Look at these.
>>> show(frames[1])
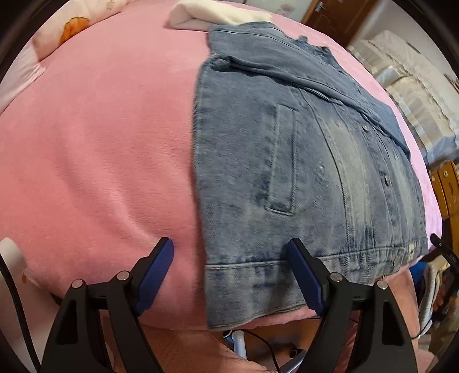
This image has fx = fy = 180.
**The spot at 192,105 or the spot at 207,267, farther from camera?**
the spot at 192,105

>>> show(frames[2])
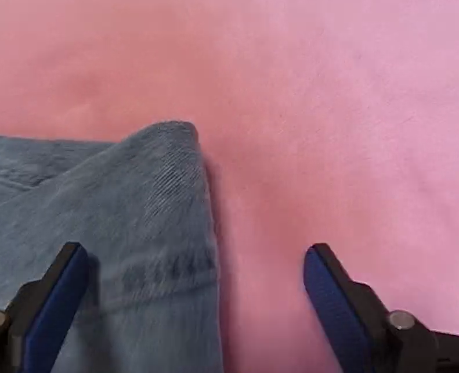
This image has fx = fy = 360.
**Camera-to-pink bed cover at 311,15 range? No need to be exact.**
about 187 mm

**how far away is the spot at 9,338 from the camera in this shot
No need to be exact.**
about 66 mm

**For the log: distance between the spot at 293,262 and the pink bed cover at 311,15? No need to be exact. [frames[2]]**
about 141 mm

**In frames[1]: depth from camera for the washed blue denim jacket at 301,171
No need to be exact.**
about 132 mm

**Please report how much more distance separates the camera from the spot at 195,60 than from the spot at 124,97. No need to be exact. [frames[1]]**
about 46 mm

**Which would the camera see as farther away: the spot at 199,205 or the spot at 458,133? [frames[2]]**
the spot at 458,133

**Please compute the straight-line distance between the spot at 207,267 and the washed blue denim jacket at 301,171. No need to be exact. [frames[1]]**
about 100 mm

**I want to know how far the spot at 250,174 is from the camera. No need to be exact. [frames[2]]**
about 153 mm

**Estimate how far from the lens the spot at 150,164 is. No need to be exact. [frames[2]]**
about 131 mm

